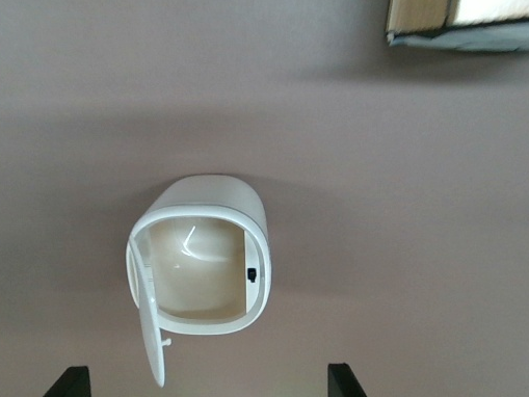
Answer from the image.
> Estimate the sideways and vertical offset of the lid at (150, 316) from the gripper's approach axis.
2.6 inches to the left; 2.0 inches down
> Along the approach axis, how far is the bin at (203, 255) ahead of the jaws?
13.1 inches
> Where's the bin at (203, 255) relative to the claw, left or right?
left
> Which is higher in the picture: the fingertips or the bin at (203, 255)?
the bin at (203, 255)
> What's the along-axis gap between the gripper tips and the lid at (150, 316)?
7.2 inches
